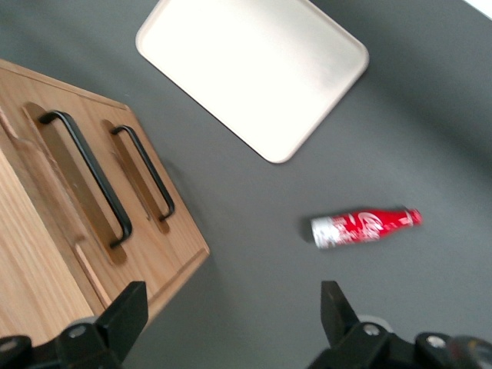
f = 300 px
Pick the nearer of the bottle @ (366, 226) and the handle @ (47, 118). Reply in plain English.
Between the bottle @ (366, 226) and the handle @ (47, 118), the one that comes first in depth is the handle.
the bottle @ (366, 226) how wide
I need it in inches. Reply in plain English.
Measured across, the bottle @ (366, 226) comes to 2.1 in.
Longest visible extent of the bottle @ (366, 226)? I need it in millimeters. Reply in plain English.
Taking its longest dimension, the bottle @ (366, 226) measures about 194 mm.
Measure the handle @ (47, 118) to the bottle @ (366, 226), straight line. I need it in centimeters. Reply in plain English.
The distance separating the handle @ (47, 118) and the bottle @ (366, 226) is roughly 49.5 cm.
